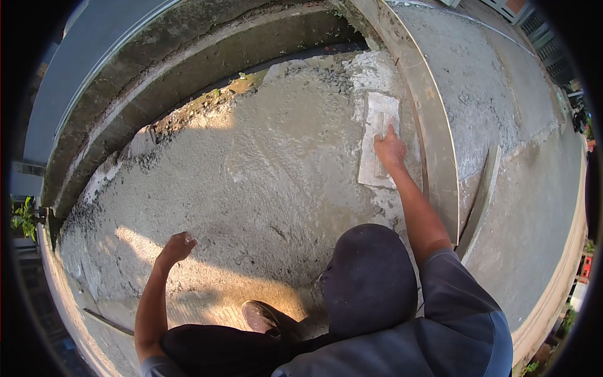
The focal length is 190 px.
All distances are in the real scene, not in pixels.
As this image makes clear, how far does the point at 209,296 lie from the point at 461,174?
109.3 centimetres

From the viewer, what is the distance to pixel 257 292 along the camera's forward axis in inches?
23.35

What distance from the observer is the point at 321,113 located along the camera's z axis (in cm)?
61.4

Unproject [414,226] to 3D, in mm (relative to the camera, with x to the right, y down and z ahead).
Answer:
(253, 71, 397)

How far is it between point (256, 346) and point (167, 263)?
291mm

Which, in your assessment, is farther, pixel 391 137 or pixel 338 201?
pixel 338 201

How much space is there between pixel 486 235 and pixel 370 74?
2.871ft

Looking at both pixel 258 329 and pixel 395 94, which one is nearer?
pixel 258 329

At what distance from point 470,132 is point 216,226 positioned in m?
1.057

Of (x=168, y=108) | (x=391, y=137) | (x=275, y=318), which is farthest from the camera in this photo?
(x=168, y=108)

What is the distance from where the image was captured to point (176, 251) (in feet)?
1.351

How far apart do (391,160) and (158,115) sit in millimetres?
1592

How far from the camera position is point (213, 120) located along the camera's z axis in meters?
0.631

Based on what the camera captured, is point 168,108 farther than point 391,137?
Yes

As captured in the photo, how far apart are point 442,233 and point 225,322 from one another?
0.786 m

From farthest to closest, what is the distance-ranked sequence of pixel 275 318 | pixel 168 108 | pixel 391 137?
pixel 168 108 → pixel 275 318 → pixel 391 137

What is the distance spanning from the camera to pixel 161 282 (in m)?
0.316

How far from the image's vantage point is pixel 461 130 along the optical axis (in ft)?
1.792

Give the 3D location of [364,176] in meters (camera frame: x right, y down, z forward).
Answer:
(0.181, -0.060, 0.581)

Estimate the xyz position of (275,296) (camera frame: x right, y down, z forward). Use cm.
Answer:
(-10.6, 34.4, 59.2)

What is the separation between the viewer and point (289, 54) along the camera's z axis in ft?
3.474

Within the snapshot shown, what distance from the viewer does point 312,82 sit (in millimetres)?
624

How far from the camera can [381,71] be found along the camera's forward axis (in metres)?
0.597
